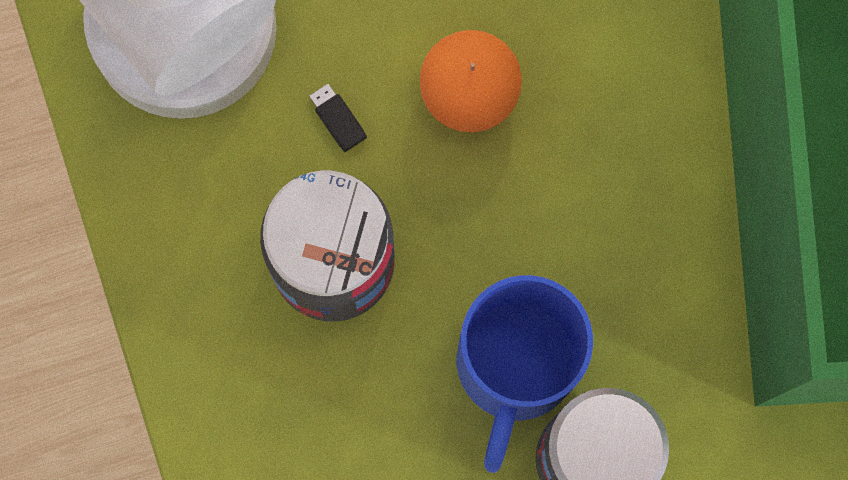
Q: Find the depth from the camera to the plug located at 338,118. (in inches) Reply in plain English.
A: The range from the camera to the plug located at 338,118 is 46.6 inches.
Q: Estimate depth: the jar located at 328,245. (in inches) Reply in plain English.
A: The distance between the camera and the jar located at 328,245 comes out to 42.0 inches.
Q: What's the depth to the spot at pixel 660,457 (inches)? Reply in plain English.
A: The depth of the spot at pixel 660,457 is 40.8 inches.
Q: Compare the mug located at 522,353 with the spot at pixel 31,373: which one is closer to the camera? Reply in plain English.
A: Of the two, the mug located at 522,353 and the spot at pixel 31,373, the one nearest the camera is the mug located at 522,353.
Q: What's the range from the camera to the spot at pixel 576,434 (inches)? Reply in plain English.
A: In this image, the depth of the spot at pixel 576,434 is roughly 40.9 inches.
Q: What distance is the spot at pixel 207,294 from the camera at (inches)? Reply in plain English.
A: The z-distance from the camera to the spot at pixel 207,294 is 46.2 inches.
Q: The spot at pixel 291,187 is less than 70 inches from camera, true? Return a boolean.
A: true
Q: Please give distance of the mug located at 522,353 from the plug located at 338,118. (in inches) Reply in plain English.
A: The estimated distance from the plug located at 338,118 to the mug located at 522,353 is 7.3 inches.
